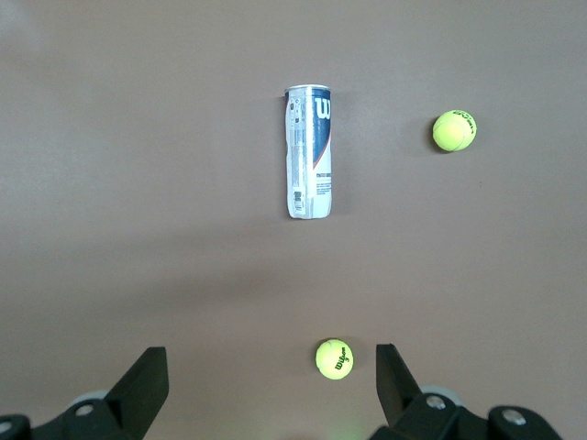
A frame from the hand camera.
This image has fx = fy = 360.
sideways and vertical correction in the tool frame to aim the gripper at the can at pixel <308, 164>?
1.4 in right, 4.0 in up.

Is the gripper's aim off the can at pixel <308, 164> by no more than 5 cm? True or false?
false

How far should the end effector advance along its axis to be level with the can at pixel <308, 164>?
16.3 in forward.

